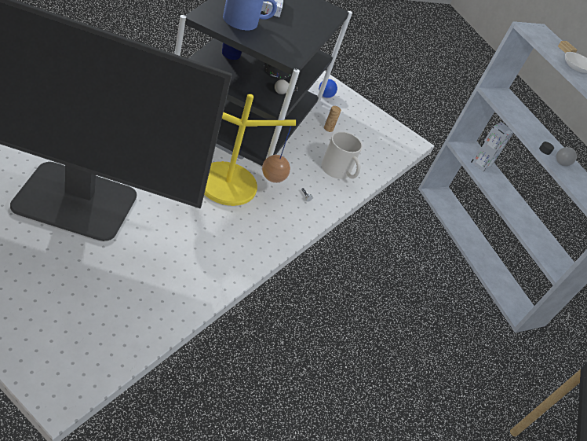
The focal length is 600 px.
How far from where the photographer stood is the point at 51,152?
120.7 cm

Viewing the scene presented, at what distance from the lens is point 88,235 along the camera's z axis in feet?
4.04

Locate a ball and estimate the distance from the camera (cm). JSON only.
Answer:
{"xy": [275, 168], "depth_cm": 140.1}

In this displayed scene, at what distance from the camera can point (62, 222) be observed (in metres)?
1.23

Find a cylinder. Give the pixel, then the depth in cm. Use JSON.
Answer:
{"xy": [332, 119], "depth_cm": 169.4}

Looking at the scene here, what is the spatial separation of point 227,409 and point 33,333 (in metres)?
0.98

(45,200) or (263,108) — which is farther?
(263,108)

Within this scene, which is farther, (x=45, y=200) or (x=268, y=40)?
(x=268, y=40)

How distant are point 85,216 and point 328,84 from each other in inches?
33.90

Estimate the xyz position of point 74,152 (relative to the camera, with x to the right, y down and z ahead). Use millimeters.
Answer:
(-433, -135, 1195)

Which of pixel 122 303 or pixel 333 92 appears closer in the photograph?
pixel 122 303

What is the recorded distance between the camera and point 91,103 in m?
1.11

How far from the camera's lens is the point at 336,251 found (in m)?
2.54

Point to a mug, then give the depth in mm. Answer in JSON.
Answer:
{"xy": [340, 159], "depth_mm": 1544}

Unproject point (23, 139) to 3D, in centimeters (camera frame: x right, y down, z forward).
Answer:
(-53.1, -15.9, 119.5)

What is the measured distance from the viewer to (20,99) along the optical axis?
1130mm

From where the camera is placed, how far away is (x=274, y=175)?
140.7 cm

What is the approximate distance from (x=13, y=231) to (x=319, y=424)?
1187 millimetres

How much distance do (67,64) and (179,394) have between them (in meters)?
1.18

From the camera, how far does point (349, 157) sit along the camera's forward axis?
1.54 meters
